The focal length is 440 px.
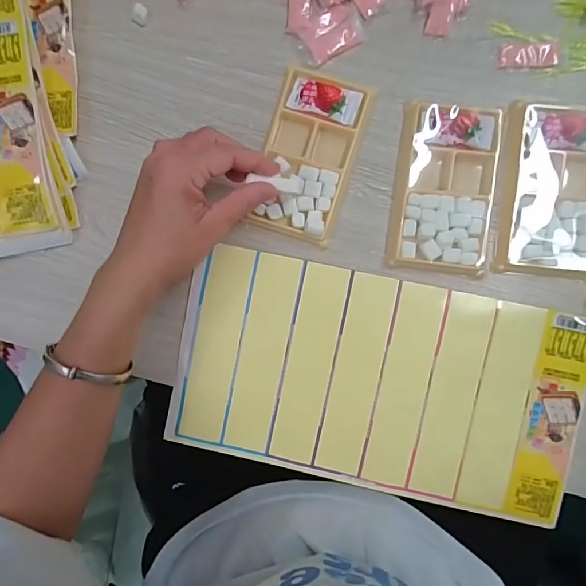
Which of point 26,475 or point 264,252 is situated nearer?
point 26,475

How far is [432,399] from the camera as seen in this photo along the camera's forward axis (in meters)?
0.364

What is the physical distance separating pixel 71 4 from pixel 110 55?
51 millimetres

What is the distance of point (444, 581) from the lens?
0.335 metres

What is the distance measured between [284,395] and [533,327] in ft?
0.689

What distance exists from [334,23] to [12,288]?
0.356m

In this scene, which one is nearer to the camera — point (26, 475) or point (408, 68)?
point (26, 475)

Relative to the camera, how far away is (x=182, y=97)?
386 mm

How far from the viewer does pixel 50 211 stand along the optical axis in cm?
36.7

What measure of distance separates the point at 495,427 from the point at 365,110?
280mm

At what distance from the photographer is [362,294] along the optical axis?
0.365 m

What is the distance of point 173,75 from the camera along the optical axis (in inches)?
15.23

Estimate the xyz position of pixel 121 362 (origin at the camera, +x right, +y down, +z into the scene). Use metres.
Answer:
(-0.124, 0.051, 0.319)

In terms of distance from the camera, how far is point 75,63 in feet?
1.248

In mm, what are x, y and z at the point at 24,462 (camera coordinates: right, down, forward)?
(-181, 114, 295)

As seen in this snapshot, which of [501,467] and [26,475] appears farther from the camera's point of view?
[501,467]

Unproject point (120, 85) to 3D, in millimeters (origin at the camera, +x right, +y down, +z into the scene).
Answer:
(-150, -180, 385)

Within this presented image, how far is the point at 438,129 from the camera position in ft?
1.169

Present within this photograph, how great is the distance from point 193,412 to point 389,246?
219mm

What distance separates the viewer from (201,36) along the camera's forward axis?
0.384m

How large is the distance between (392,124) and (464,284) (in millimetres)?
146
